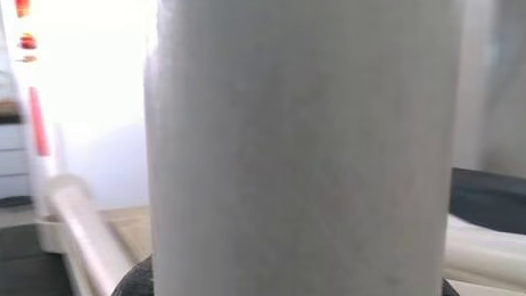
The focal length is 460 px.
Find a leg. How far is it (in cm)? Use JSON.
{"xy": [300, 169], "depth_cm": 5.3}
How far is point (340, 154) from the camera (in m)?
0.054
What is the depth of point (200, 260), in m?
0.055
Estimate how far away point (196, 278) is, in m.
0.055
